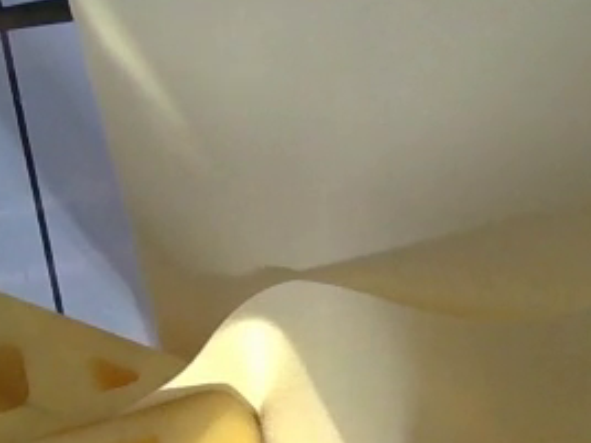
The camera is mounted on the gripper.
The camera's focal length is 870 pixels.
Need the closer of the surface at (82, 25) and the surface at (234, 18) to the camera. Going with the surface at (234, 18).
How far away from the viewer does the surface at (475, 82) sit? Depth: 7.2 centimetres.
So how far is the surface at (234, 18) from the surface at (475, 82)? Approximately 3.5 centimetres.
Of the two, the surface at (371, 294) and the surface at (570, 241), which one is farther back? The farther one is the surface at (371, 294).
